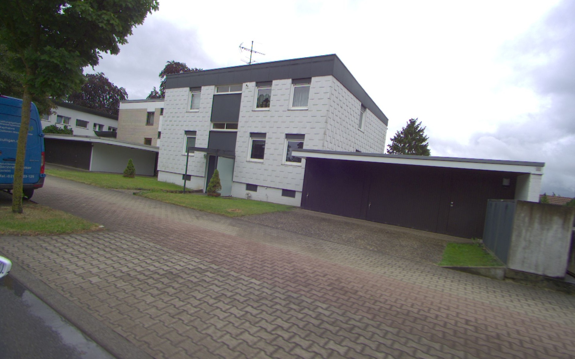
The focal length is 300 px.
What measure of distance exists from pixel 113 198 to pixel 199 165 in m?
8.33

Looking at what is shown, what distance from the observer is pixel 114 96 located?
63783 mm

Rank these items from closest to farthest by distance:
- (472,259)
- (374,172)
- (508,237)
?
(508,237)
(472,259)
(374,172)

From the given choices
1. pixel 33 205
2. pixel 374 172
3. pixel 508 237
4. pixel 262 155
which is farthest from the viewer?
pixel 262 155

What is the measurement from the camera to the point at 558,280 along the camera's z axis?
5.11m

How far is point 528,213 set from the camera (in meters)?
5.38

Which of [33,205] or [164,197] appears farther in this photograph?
[164,197]

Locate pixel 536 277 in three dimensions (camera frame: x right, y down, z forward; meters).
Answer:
(4.41, 1.55, 5.27)

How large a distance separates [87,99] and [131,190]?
57.6 meters

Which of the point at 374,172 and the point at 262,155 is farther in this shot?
the point at 262,155

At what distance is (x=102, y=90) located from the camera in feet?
200

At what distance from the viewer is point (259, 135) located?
53.3 ft

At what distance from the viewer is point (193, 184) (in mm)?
18940

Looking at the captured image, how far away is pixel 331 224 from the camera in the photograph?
9.81 m

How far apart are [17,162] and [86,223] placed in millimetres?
1799

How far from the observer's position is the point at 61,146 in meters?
26.7

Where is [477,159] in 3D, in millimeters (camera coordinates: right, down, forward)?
(5466, -777, 8572)

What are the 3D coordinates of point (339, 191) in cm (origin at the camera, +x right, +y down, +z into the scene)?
(205, 15, 1199)

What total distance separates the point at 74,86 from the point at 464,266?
360 inches

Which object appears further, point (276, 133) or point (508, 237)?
point (276, 133)

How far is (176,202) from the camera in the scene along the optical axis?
10.7m

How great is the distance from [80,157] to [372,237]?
85.6 feet

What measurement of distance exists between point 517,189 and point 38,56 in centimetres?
1248
